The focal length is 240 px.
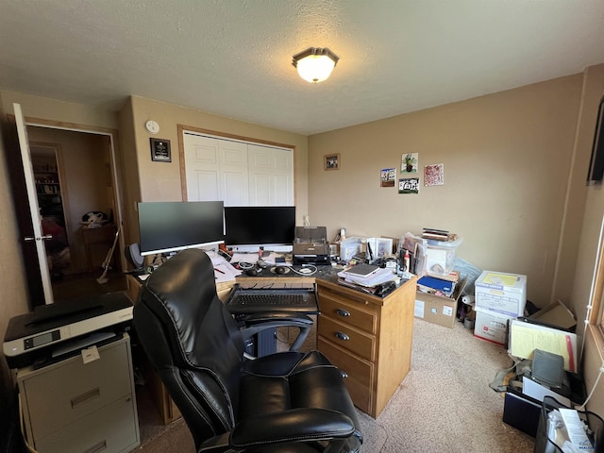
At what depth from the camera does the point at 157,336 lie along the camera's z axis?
26.8 inches

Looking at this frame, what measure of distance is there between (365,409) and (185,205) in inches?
74.2

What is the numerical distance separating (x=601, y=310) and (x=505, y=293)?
727 mm

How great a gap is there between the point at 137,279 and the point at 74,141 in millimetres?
3843

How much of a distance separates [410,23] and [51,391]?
2624 mm

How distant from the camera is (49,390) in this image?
3.46ft

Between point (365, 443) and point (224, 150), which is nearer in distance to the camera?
point (365, 443)

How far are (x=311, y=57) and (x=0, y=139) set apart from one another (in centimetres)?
278

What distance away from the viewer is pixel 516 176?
7.71 feet

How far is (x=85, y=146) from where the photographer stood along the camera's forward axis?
13.1 ft

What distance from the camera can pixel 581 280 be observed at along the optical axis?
1805mm

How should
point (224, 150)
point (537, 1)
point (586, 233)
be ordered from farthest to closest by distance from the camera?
point (224, 150)
point (586, 233)
point (537, 1)

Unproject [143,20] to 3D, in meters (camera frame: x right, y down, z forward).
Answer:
(-0.91, -1.18, 1.37)

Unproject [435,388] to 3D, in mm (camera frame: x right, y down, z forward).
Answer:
(971, 1177, 1733)

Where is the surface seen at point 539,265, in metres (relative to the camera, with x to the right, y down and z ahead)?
(2.28, 0.38, 2.29)

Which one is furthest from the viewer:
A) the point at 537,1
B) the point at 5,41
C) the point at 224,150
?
the point at 224,150

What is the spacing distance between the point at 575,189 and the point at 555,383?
1642 mm

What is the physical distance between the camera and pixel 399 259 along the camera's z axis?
6.08 feet

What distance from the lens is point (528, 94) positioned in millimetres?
2230

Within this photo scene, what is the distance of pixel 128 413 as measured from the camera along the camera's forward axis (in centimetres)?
128

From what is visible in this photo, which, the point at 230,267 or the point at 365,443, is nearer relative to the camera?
the point at 365,443

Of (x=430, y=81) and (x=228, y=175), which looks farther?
(x=228, y=175)

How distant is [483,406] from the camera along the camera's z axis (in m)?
1.59
